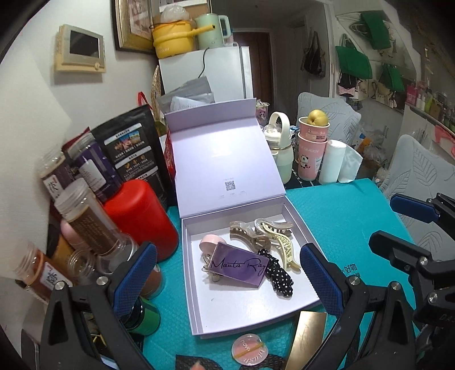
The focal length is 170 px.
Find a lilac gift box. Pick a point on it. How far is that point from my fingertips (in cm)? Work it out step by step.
Where the fingertips would meet: at (226, 238), depth ≈ 13.1 cm
Lilac gift box: at (228, 179), depth ≈ 36.5 cm
Ahead = object depth - fingertip depth = 36.5 - 13.1 = 23.4 cm
Right of the fingertips ≈ 0.4 cm
Down from the fingertips ≈ -6.3 cm
Distance = √(ahead² + right² + down²) = √(23.4² + 0.4² + (-6.3)²) = 24.2 cm
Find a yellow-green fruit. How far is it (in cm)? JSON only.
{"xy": [316, 117], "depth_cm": 36.3}
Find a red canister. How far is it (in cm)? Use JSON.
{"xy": [135, 208], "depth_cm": 25.1}
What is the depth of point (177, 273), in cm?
30.7
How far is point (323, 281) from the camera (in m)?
0.074
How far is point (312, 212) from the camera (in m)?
0.379
